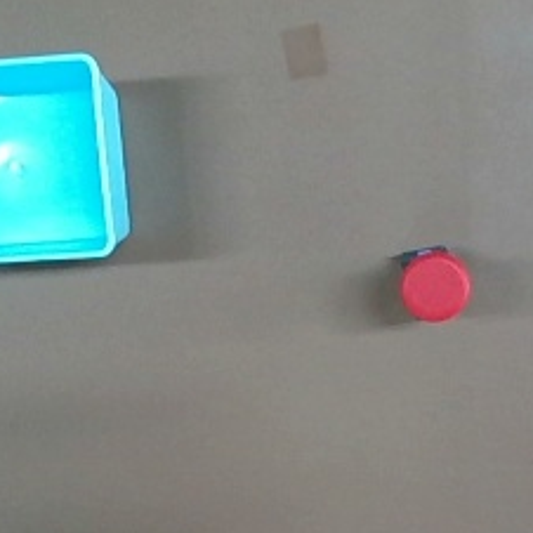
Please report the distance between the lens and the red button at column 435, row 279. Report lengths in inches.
20.0 in, roughly.
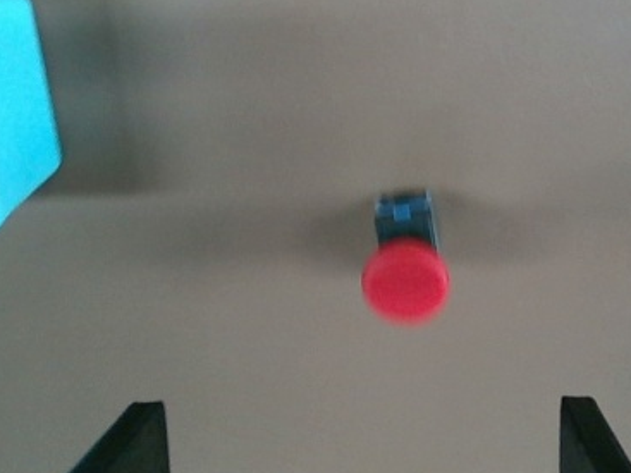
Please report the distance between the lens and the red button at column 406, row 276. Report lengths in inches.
11.5 in, roughly.
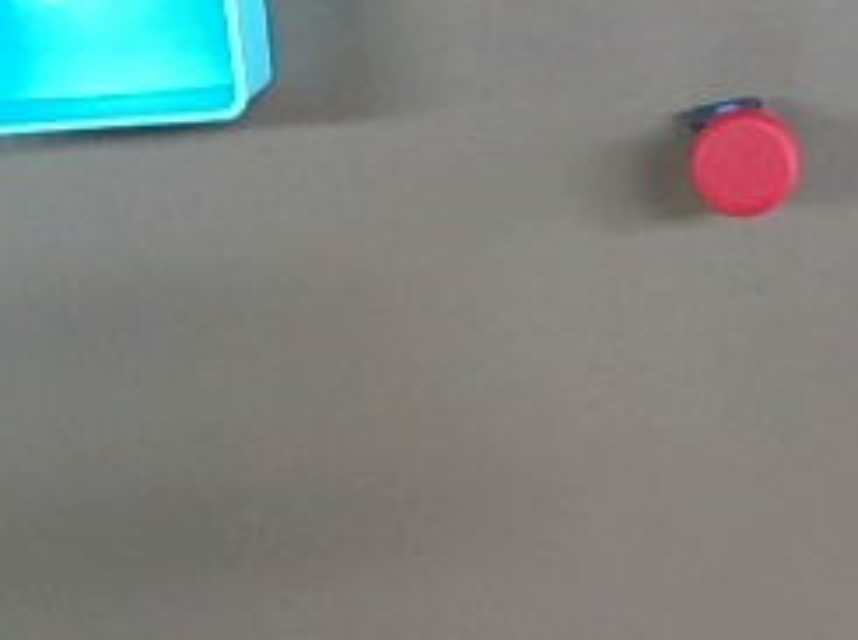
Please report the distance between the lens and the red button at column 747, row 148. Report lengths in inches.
19.2 in, roughly.
